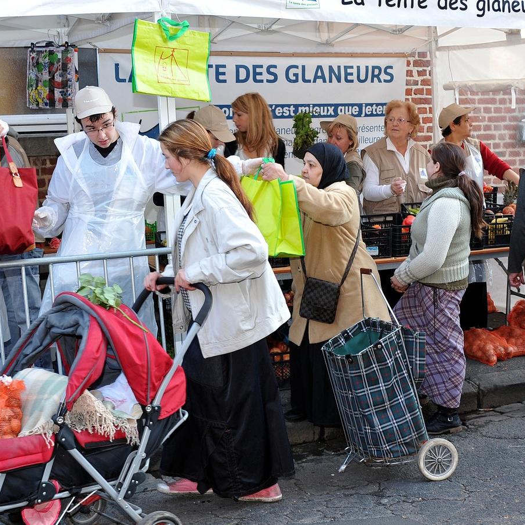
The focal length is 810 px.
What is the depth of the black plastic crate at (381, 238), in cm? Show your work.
Opposite edges: (381, 214), (381, 258)
Real size ≈ 31.6 cm
Size in the image = 258 − 214 = 44 px
Depth = focal length × real size / size in the image = 810 × 31.6 / 44 = 581.7 cm
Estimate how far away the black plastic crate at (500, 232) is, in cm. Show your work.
Opposite edges: (498, 214), (498, 247)
Real size ≈ 25.1 cm
Size in the image = 247 − 214 = 33 px
Depth = focal length × real size / size in the image = 810 × 25.1 / 33 = 616.1 cm
